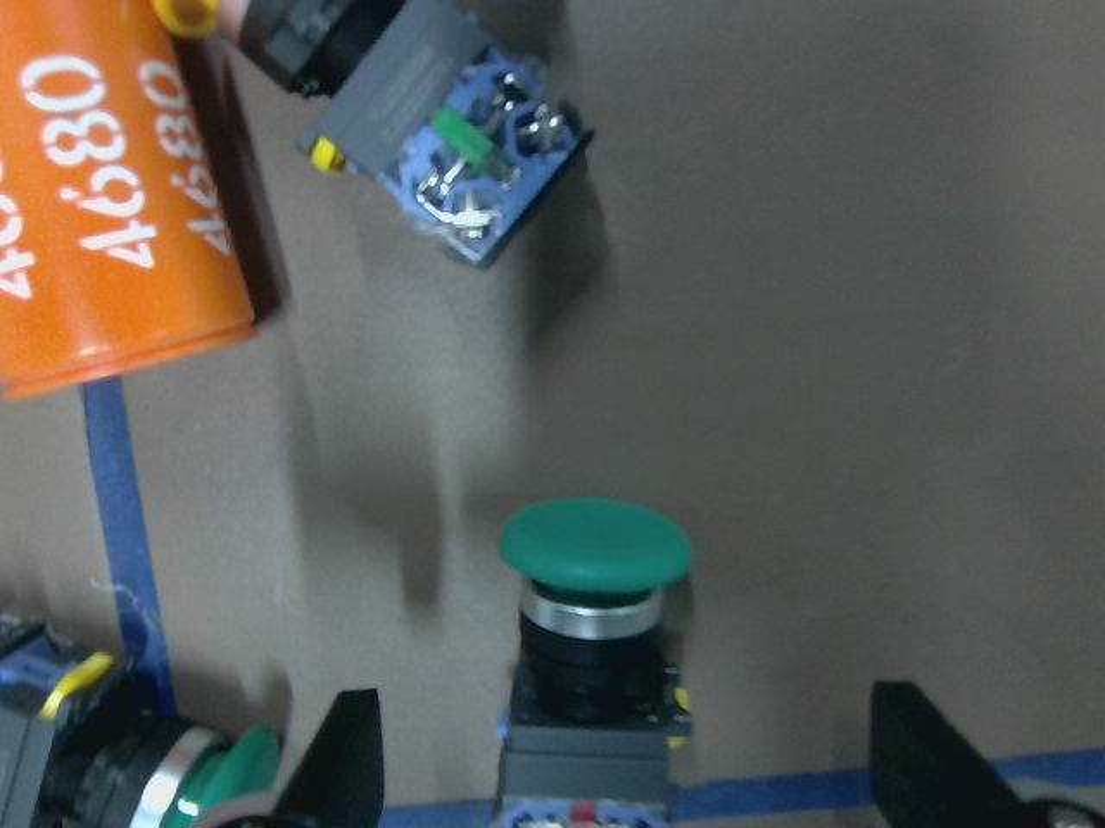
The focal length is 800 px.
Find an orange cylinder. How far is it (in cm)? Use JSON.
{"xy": [121, 276], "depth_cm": 13.1}
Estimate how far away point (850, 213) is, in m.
0.17
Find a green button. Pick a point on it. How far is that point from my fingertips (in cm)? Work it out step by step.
Where the fingertips would meet: at (619, 704), depth ≈ 16.0 cm
Green button: at (584, 544), depth ≈ 15.4 cm
Ahead = object depth - fingertip depth = 15.4 - 16.0 = -0.6 cm
Right of the fingertips ≈ -0.7 cm
Down from the fingertips ≈ -3.3 cm
Total distance = √(ahead² + right² + down²) = √((-0.6)² + (-0.7)² + (-3.3)²) = 3.4 cm
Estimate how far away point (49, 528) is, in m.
0.18
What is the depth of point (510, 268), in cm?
17.3
